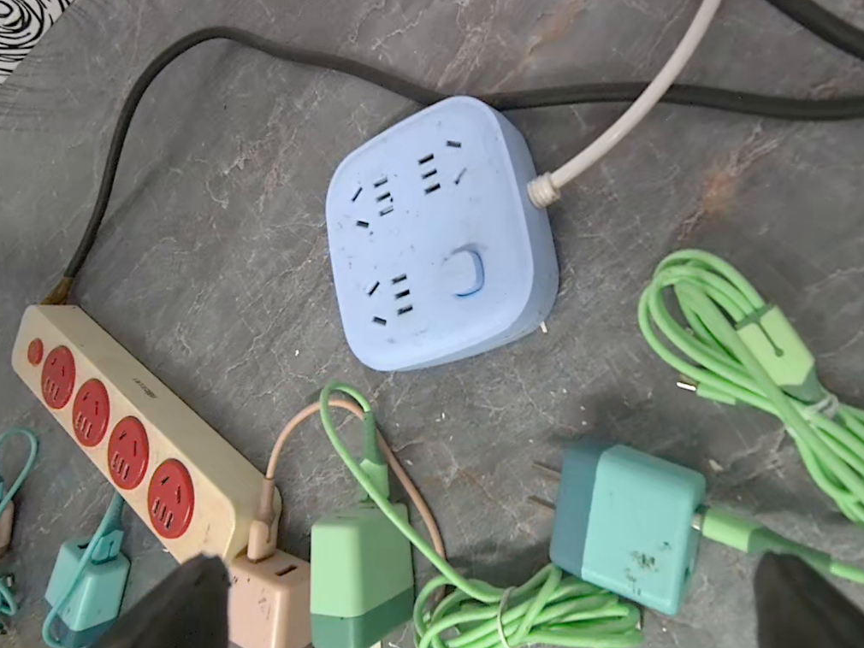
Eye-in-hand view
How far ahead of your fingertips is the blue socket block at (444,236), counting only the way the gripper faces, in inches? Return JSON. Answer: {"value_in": 5.9}
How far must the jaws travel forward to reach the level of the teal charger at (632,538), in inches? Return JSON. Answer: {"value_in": 2.8}
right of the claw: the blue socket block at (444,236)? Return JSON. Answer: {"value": false}
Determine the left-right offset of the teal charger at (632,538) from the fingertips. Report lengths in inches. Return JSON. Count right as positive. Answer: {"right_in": 1.8}
